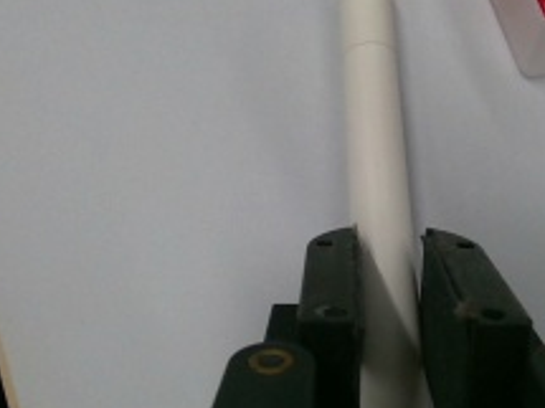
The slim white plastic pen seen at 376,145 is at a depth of 0.10m.
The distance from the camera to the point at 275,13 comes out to 0.15m.
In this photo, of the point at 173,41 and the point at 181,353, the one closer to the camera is the point at 181,353.
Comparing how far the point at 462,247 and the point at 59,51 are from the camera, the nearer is the point at 462,247.
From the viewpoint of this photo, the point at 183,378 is 0.11m away.
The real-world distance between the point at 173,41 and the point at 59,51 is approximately 0.03m.
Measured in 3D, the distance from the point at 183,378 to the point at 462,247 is 0.06m.
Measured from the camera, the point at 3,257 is 0.13m away.
